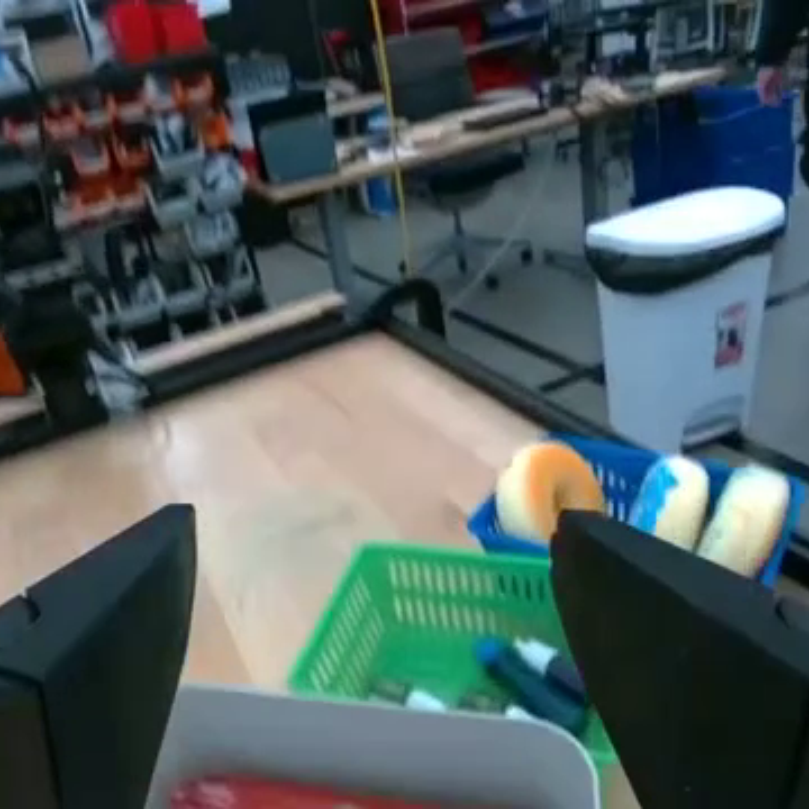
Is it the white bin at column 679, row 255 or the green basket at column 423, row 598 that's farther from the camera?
white bin
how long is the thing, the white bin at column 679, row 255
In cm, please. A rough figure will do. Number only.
63
